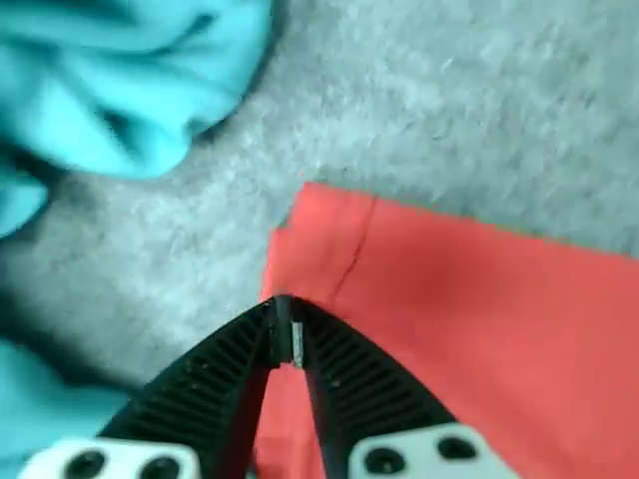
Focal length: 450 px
> From this vantage point, how far off is the point at (x=419, y=115)? Measure in centimeters.
~11.6 cm
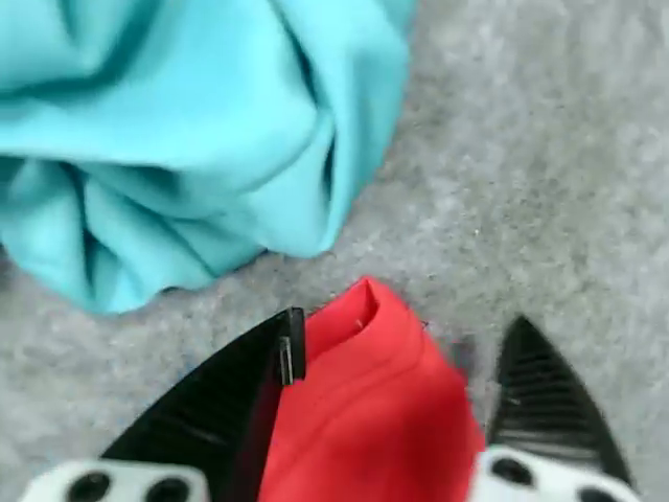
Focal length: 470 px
> From this vantage point, how far off is the crumpled teal shirt @ (x=189, y=126)? Measure in centimeters.
~6.8 cm
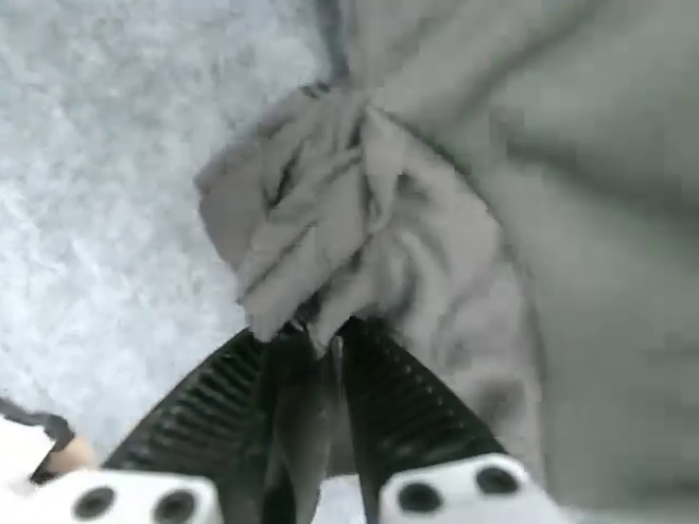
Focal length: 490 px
> From this vantage point, how far off is the dark shirt @ (x=362, y=217)? Measure in centimeters.
~10.8 cm
